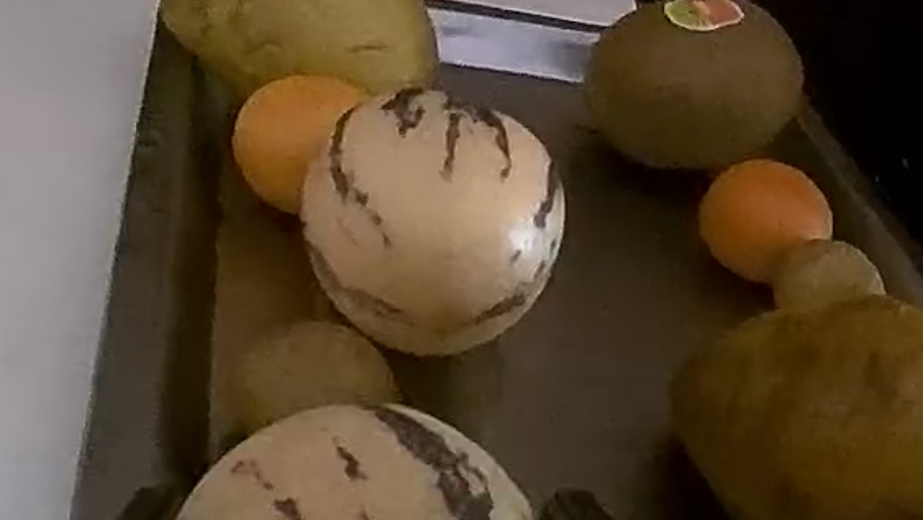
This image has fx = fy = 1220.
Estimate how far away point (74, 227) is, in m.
0.263
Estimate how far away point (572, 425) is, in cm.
24.1
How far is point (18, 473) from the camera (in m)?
0.199
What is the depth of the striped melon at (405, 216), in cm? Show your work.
Physical span ≈ 5.0 cm
Edges: (306, 182), (552, 267)
Span in pixels = √((552 - 306)² + (267 - 182)²) = 260 px
Depth = focal length · physical span / span in pixels = 1220 · 5.0 / 260 = 23.5 cm
